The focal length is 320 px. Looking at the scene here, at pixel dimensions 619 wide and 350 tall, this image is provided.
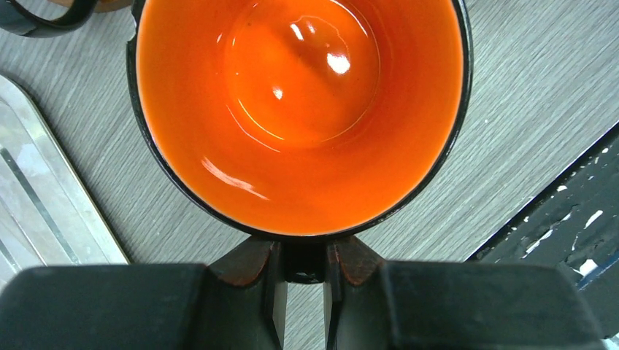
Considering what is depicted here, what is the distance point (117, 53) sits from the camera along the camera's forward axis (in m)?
0.187

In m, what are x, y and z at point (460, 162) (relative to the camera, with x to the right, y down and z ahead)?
(0.093, -0.009, 0.192)

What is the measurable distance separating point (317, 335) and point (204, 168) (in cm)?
17.2

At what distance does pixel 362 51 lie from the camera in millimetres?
144

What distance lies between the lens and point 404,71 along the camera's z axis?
118 millimetres

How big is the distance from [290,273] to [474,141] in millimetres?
141

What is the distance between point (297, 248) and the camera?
0.112 m

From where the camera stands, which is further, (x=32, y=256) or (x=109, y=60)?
(x=32, y=256)

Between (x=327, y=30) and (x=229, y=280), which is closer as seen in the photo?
(x=229, y=280)

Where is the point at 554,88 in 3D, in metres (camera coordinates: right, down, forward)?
(0.141, -0.051, 0.180)

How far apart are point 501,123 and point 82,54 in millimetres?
254

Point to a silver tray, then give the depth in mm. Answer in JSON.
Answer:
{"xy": [44, 203], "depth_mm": 211}

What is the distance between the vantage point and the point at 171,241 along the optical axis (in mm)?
214

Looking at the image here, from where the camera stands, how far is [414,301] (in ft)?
0.117

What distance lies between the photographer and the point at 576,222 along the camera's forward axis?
0.644 feet

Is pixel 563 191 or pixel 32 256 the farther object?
pixel 32 256

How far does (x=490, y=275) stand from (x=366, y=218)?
6.6 centimetres

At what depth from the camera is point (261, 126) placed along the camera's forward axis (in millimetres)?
151
